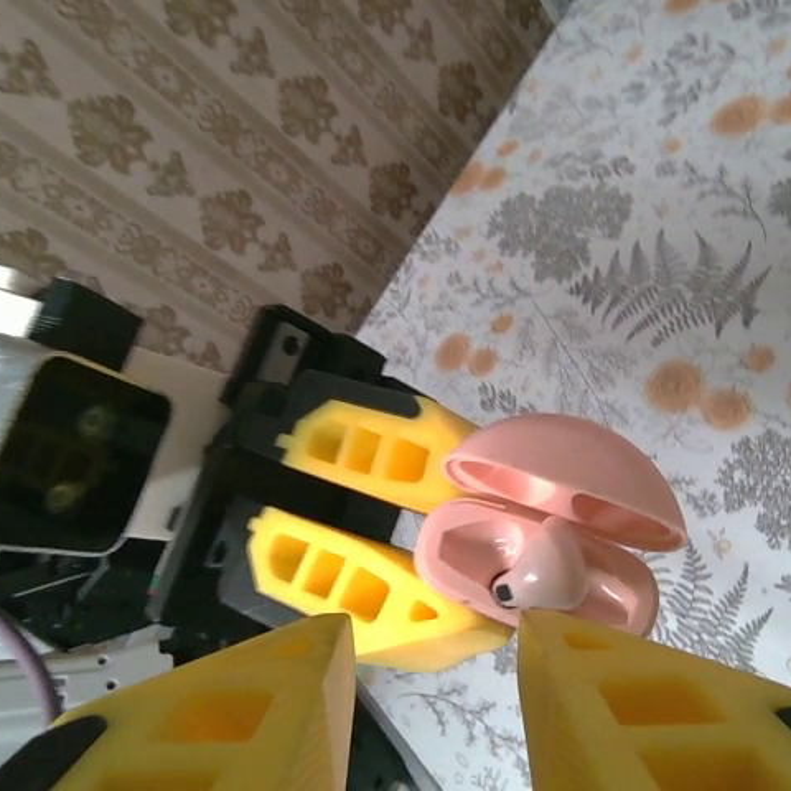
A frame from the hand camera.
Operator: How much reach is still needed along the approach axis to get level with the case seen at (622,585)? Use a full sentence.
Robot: In the gripper's forward direction, the gap from the tips to the case seen at (622,585) measures 2.6cm.
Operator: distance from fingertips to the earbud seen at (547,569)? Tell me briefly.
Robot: Distance from the fingertips to the earbud seen at (547,569): 3.2cm.
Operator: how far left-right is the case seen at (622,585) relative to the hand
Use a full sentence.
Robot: Compared with the fingertips, the case seen at (622,585) sits off to the side by 3.6cm right.
